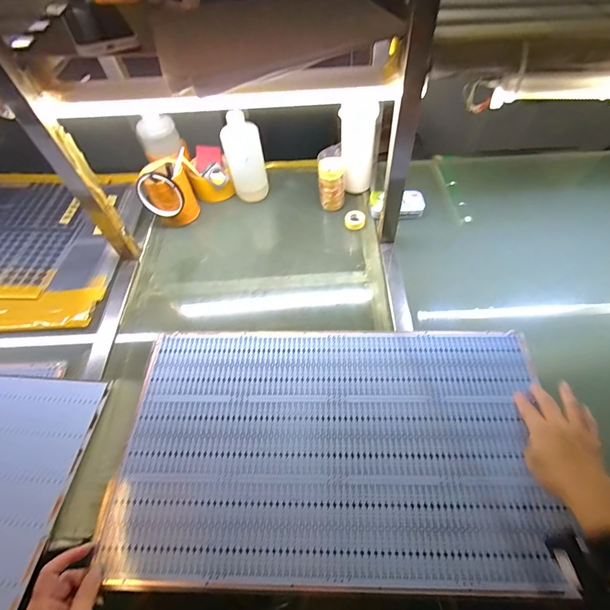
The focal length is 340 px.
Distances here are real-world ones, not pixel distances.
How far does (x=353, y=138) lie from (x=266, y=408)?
1.737 feet

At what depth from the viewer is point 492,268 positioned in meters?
1.105

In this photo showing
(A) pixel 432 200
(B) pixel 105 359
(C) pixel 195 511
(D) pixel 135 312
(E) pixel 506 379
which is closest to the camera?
(C) pixel 195 511

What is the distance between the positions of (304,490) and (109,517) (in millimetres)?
249

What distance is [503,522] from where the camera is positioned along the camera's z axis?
15.43 inches

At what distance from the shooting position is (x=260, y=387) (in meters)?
0.520

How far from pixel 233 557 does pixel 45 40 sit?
75.1cm

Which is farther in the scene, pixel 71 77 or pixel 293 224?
pixel 293 224

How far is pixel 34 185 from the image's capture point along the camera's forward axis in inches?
32.49

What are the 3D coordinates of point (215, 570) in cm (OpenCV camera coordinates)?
(-10.4, 31.4, 39.1)

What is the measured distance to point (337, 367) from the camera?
53.1 cm

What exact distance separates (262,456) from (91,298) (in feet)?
1.374

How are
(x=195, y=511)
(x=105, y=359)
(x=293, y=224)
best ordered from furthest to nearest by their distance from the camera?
(x=293, y=224), (x=105, y=359), (x=195, y=511)

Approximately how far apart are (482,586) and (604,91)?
2.057 ft

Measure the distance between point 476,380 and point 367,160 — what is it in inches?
18.79

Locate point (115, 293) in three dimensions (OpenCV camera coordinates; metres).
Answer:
(-0.340, -0.019, 0.643)

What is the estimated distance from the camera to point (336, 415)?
1.594 ft

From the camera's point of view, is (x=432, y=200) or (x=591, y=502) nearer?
(x=591, y=502)

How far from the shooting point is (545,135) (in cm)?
167.8

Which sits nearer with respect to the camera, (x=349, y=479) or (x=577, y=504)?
(x=577, y=504)

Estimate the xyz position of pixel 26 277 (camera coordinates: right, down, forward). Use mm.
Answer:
(-504, -47, 660)

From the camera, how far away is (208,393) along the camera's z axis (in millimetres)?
521

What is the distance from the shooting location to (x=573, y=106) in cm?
157.6
